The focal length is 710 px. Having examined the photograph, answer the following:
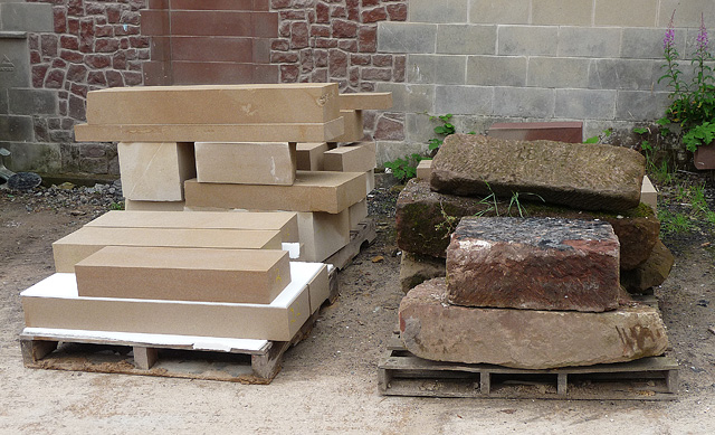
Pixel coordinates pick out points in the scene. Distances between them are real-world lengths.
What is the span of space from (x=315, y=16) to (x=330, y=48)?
411 millimetres

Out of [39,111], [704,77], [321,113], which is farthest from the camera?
[39,111]

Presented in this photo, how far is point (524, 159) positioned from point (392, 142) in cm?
430

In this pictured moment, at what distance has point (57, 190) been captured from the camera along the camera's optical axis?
29.0 feet

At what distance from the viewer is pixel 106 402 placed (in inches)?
151

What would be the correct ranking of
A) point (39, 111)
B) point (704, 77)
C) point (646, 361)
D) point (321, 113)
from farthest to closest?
point (39, 111)
point (704, 77)
point (321, 113)
point (646, 361)

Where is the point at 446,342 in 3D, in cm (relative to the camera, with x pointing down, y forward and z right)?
(65, 369, 46)

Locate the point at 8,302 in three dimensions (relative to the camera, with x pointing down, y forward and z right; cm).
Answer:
(64, 535, -263)

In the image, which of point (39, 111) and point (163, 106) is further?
point (39, 111)

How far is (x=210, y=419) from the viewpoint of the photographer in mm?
3633

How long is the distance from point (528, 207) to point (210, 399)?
7.04 feet

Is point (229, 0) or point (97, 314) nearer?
point (97, 314)

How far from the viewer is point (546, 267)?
139 inches

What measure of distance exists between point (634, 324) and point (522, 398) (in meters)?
0.69

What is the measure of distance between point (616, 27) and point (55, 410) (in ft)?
21.9

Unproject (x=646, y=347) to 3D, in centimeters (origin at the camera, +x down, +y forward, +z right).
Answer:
(65, 358, 146)

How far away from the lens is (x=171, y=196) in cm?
552

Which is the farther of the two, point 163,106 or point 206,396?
point 163,106

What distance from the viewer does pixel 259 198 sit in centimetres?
533

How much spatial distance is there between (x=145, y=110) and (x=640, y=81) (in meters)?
5.35

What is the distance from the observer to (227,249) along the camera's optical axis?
4367 mm

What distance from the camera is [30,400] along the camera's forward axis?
3.88m

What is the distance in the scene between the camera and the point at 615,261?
3.48m
